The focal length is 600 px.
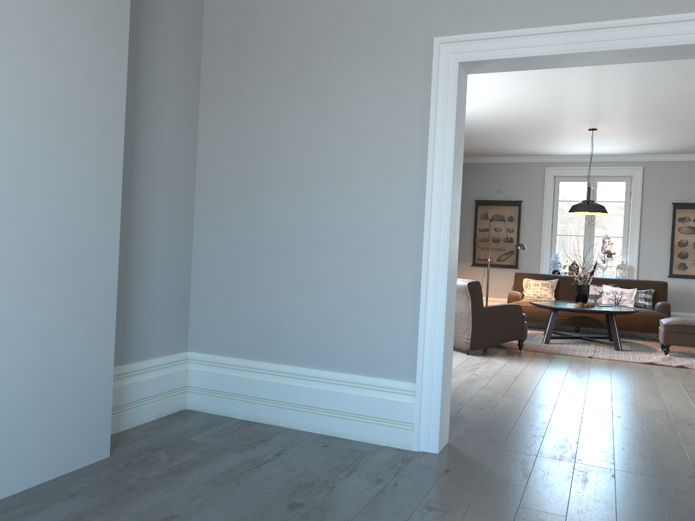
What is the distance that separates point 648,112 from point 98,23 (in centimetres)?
601

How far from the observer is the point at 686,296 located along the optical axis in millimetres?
9072

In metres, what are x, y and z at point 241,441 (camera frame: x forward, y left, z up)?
(3.22, 0.57, -0.99)

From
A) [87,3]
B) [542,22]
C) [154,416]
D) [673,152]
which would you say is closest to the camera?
[87,3]

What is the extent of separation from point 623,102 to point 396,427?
187 inches

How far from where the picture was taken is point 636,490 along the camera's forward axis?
9.20ft

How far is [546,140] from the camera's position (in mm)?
8553

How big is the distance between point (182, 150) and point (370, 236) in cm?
131

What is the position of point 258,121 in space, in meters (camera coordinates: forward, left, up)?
(3.65, 0.54, 0.82)

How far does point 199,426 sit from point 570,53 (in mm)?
2807

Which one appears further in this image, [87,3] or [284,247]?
[284,247]

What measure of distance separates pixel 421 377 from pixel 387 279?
56 cm

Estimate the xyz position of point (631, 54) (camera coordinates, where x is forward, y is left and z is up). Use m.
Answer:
(2.91, -1.37, 0.98)

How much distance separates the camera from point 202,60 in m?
3.82

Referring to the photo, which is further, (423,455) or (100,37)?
(423,455)

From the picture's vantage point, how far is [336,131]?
3.45 m

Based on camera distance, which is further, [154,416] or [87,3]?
[154,416]

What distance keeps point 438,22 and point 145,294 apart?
2.23m

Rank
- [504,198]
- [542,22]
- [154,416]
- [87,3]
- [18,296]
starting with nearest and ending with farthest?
[18,296] → [87,3] → [542,22] → [154,416] → [504,198]

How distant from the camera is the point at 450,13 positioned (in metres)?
3.19

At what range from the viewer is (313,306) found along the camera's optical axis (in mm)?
3496

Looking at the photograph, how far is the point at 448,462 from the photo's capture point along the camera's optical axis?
10.0ft

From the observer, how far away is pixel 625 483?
2.89 m
